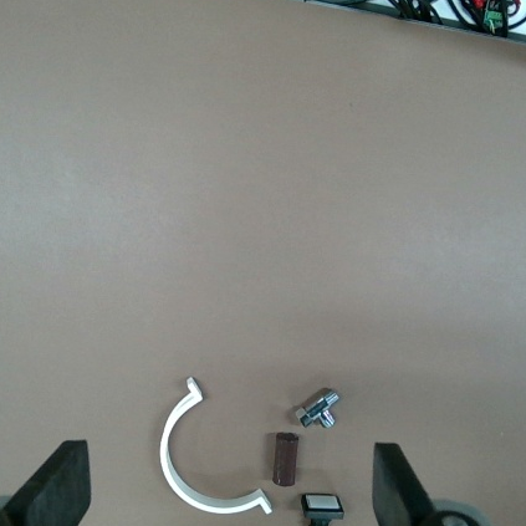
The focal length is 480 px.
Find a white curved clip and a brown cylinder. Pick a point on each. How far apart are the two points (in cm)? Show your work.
White curved clip: at (212, 505), depth ≈ 61.0 cm
Brown cylinder: at (286, 447), depth ≈ 60.8 cm
Offset in the image plane ≈ 12.1 cm
Depth offset = 61.0 − 60.8 = 0.2 cm
Total distance = √(offset in the image plane² + depth offset²) = √(12.1² + 0.2²) = 12.1 cm
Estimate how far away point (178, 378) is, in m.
0.613
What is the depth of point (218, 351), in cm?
61.6
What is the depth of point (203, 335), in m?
0.613
